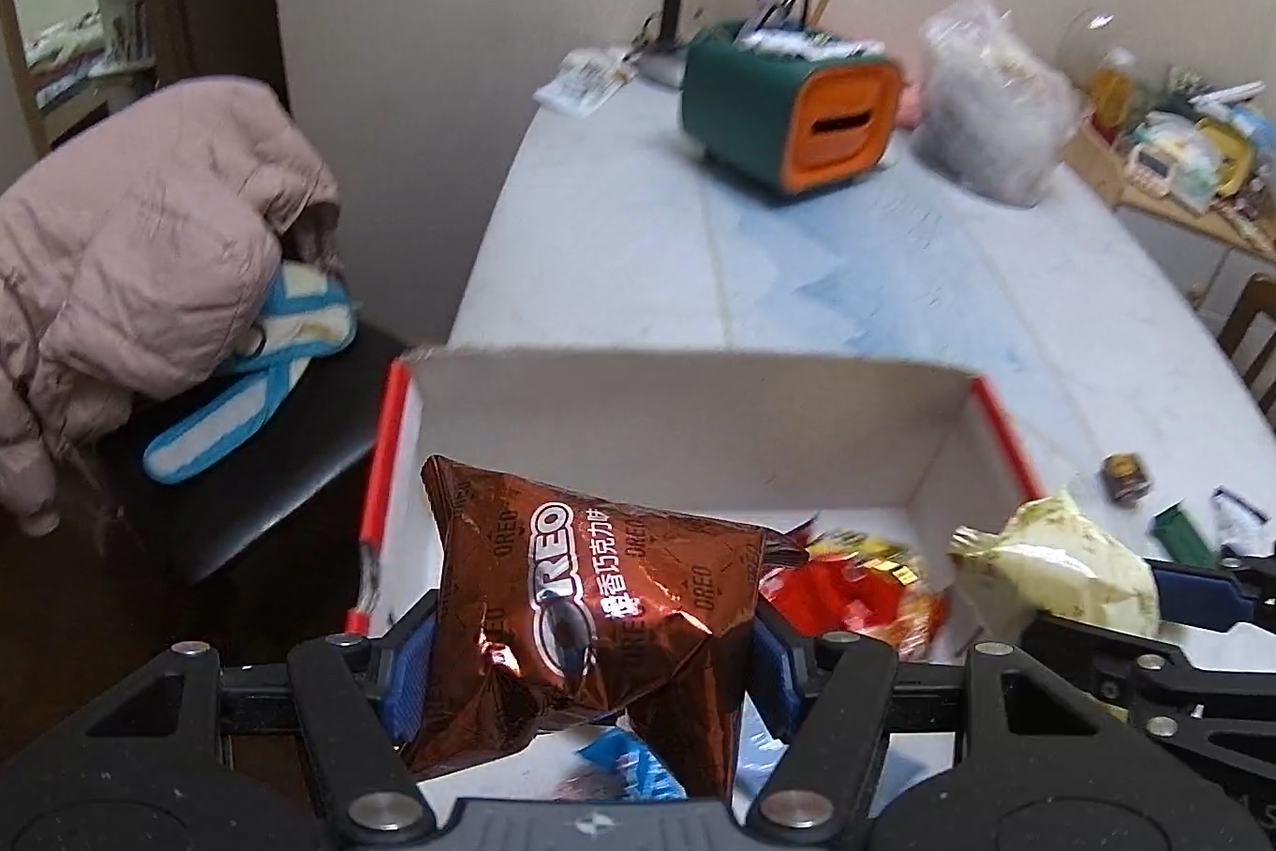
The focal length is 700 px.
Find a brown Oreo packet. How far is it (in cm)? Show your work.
Pixel: (576, 608)
Opposite edges: (438, 618), (744, 687)
Apparent span = sqrt((744 - 438)**2 + (687 - 618)**2) = 314 px
True span ~ 5.9 cm
Depth = focal length * true span / apparent span = 700 * 5.9 / 314 = 13.2 cm
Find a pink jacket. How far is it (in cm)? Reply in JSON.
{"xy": [123, 266], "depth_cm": 65.2}
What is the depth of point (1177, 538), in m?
0.36
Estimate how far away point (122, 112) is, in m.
0.69
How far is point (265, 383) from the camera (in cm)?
81.7
